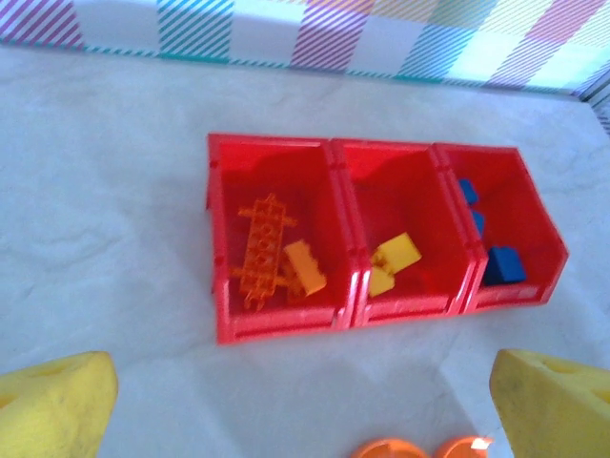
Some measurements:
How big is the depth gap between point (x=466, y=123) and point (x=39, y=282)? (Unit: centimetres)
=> 24.8 centimeters
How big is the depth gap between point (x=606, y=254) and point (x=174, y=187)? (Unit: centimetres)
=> 12.9 centimeters
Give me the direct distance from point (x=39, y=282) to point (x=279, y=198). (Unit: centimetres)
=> 23.3 centimeters
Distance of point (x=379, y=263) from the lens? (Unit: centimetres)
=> 38.6 centimeters
